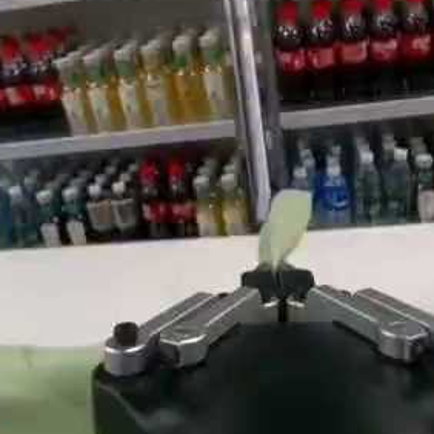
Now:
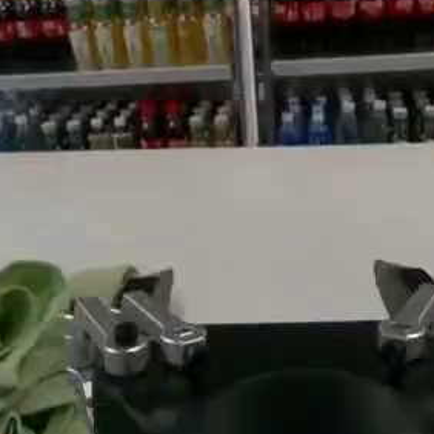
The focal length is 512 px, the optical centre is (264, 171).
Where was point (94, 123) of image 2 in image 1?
[92, 191]
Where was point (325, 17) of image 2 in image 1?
[335, 63]
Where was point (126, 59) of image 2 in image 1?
[124, 120]
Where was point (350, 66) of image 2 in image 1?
[365, 114]
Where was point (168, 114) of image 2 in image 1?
[171, 176]
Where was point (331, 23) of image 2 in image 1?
[342, 69]
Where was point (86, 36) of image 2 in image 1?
[80, 98]
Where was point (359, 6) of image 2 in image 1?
[371, 49]
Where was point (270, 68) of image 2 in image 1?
[278, 121]
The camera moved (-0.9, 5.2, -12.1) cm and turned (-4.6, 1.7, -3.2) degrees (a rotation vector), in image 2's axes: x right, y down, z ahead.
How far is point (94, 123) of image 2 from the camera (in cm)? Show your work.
Match in image 1: (92, 191)
Lens distortion: small
With the camera's turn undone = (92, 191) rotated by (4.6, -1.7, 3.2) degrees = (75, 140)
Parallax in x = 75 - 94 = -19 px
Pixels from centre = 75 - 264 = -189 px
Depth = (focal length * move right - pixels from centre * move ahead) / parallax = (512 * (-0.9) - (-189) * (-12.1)) / (-19) = (-460.8 - 2286.9) / (-19) = -2747.7 / (-19) = 144.6 cm
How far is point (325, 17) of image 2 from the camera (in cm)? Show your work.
Match in image 1: (335, 63)
Lens distortion: small
With the camera's turn undone = (335, 63) rotated by (4.6, -1.7, 3.2) degrees = (328, 24)
Parallax in y = 24 - 17 = 7 px, too small to triangulate
Estimated depth: about 129.8 cm
